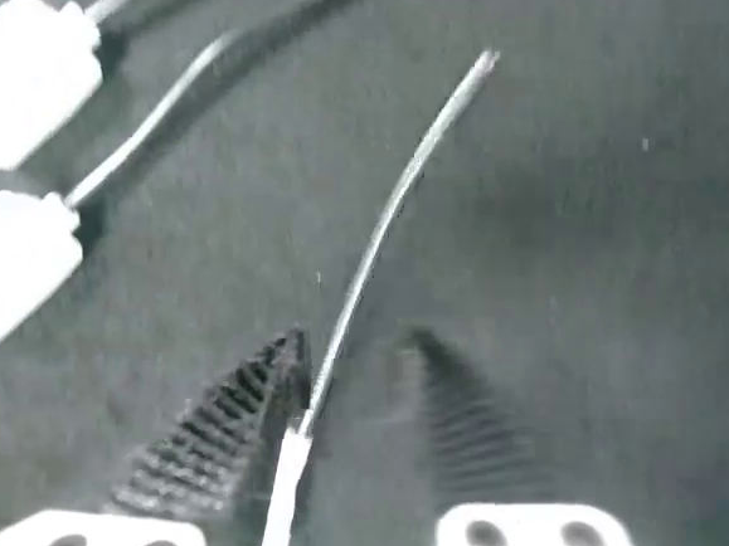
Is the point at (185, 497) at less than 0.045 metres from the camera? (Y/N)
N
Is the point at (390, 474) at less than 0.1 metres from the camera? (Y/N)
N
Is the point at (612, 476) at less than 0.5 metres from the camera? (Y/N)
Y
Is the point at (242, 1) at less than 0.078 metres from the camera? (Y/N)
N
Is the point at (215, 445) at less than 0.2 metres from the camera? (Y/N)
Y
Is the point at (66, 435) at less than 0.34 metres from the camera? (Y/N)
Y
